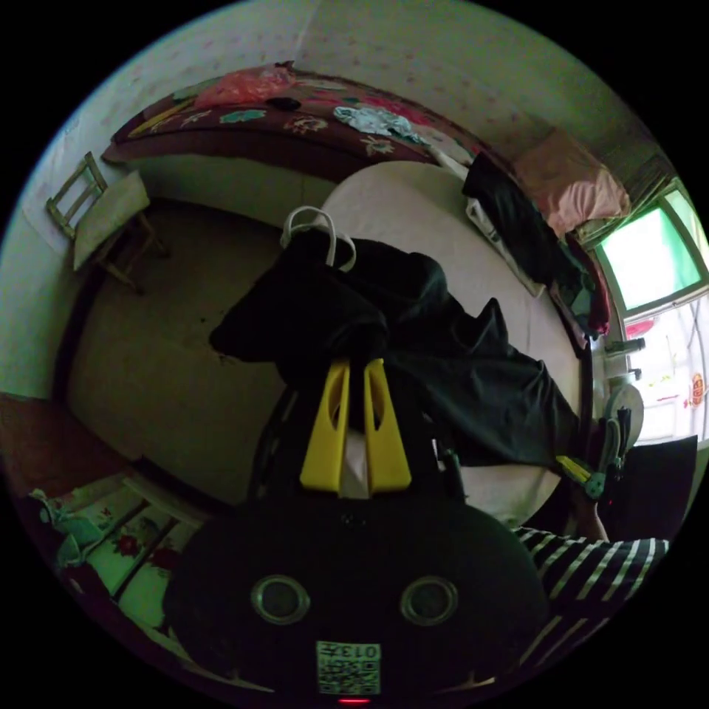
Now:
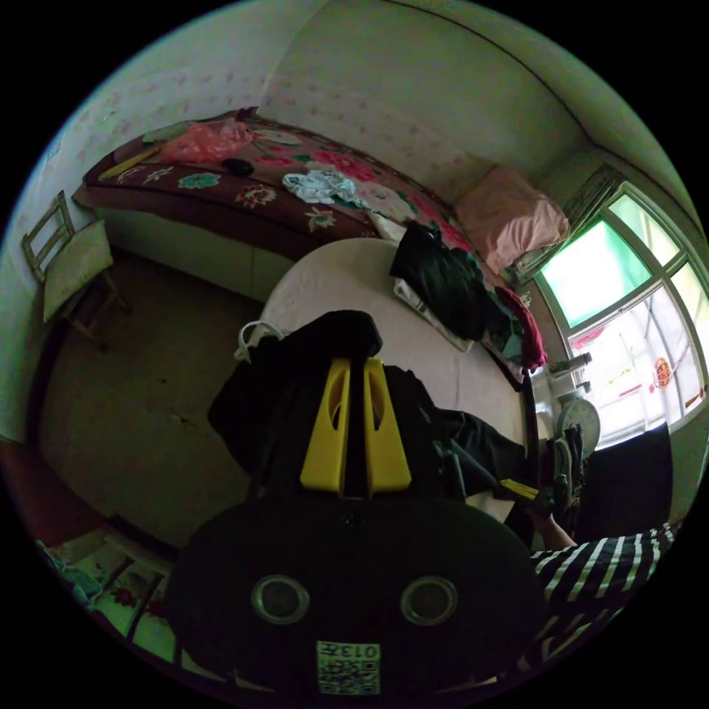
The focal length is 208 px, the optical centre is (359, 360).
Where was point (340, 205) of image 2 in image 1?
[397, 138]
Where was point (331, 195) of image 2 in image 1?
[387, 128]
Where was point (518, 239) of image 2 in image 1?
[580, 205]
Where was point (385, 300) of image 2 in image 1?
[455, 222]
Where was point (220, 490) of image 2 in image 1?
[252, 430]
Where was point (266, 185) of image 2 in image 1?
[316, 116]
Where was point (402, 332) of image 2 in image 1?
[474, 257]
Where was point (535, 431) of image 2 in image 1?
[590, 405]
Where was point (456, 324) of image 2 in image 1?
[528, 264]
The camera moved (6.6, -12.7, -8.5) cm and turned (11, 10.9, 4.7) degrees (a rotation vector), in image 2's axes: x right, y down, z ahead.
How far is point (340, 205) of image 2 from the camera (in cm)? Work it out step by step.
Match in image 1: (397, 138)
Lens distortion: too large to triangulate
Depth ≈ 103.4 cm
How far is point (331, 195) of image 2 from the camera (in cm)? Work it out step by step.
Match in image 1: (387, 128)
Lens distortion: too large to triangulate
Depth ≈ 103.6 cm
